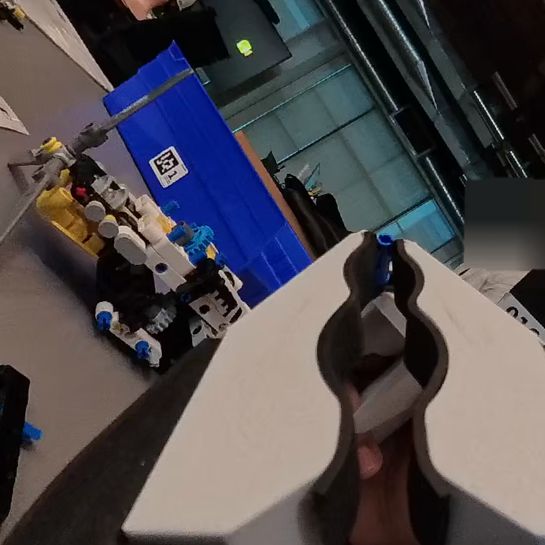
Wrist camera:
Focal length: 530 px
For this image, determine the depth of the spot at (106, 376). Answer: Maybe 254 millimetres.
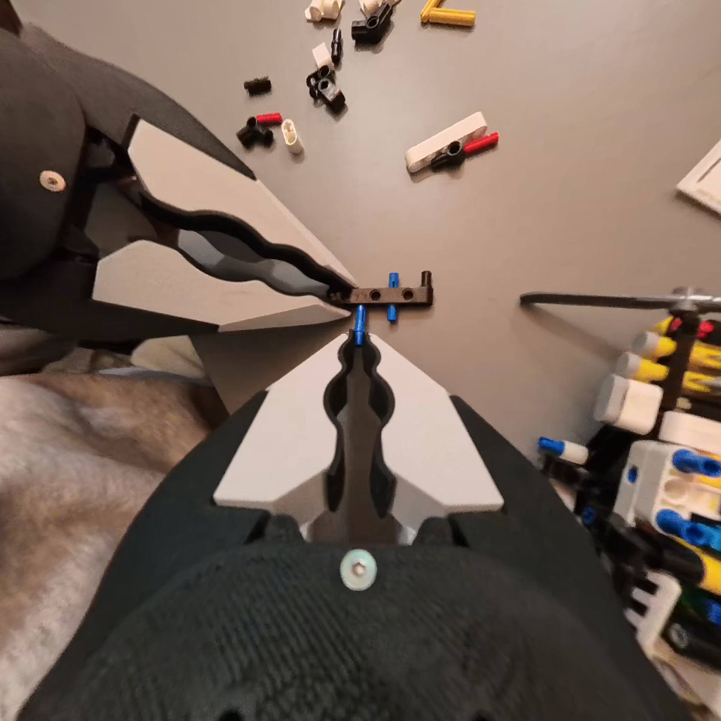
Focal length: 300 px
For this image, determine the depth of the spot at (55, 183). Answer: Maybe 94 millimetres.
